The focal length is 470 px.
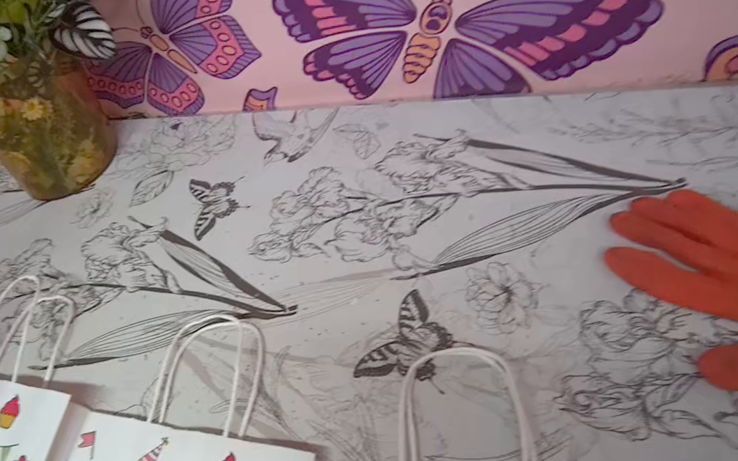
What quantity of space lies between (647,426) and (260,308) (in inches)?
11.30

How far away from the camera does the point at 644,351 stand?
1.258 ft

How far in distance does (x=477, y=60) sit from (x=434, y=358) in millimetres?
340

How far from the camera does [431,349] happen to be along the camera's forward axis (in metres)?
0.389

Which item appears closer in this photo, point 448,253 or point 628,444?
point 628,444

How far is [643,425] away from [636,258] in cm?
12.0

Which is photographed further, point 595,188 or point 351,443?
point 595,188

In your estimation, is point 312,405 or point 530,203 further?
point 530,203

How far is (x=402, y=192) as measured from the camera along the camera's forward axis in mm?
501

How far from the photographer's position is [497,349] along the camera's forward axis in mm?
388

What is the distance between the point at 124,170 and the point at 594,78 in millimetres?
542

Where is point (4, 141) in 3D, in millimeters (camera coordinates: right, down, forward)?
(-426, -103, 478)

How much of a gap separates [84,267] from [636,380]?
502 mm

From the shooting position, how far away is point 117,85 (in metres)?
0.644

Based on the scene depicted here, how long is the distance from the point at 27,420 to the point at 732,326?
54.0 cm

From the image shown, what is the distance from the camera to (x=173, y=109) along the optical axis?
660 mm

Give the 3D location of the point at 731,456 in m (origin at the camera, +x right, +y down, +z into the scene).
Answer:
(0.208, 0.130, 0.337)

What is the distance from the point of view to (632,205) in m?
0.447

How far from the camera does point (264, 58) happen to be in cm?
60.1

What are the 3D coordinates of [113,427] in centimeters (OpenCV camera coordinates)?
(-21.3, 15.4, 34.3)

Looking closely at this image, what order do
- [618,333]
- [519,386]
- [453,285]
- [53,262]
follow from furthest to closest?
[53,262] > [453,285] > [618,333] > [519,386]

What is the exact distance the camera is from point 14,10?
15.79 inches

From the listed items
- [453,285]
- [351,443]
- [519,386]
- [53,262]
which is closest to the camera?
[351,443]
